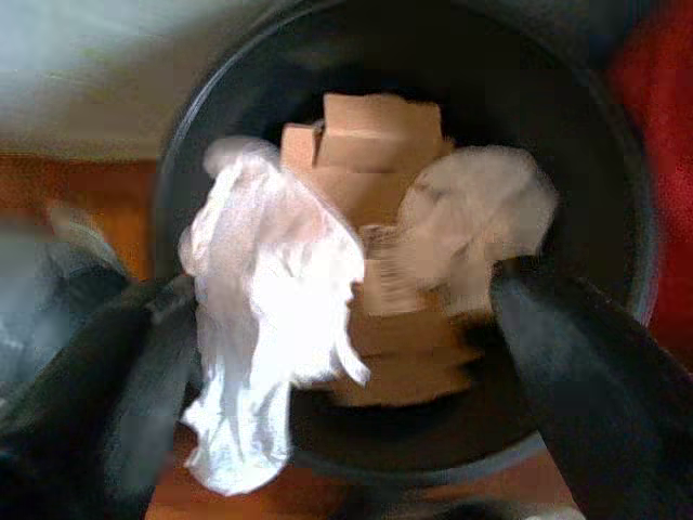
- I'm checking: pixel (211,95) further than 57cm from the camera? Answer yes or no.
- No.
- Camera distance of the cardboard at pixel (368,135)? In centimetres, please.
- 32.7cm.
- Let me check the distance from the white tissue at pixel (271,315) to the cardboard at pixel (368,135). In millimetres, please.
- 258mm.
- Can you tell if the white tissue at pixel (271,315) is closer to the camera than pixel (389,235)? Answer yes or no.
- Yes.
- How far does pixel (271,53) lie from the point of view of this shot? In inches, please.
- 10.7in.
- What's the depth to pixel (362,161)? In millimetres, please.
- 340mm.
